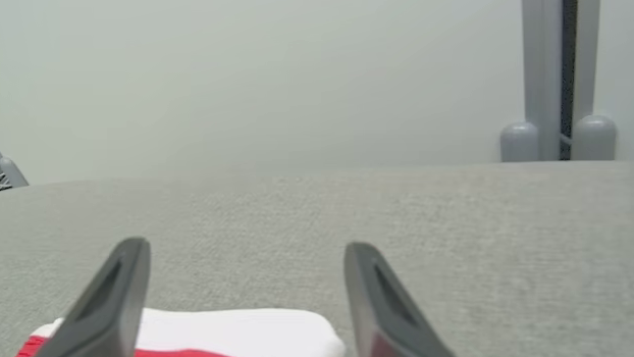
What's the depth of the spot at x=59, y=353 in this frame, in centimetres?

7.0

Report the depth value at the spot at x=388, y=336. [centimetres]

8.1

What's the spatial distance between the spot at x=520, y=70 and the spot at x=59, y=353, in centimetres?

55.9

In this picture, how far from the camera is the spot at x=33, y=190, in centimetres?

50.1

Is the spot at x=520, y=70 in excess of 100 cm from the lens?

nope

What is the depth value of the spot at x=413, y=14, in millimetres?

557

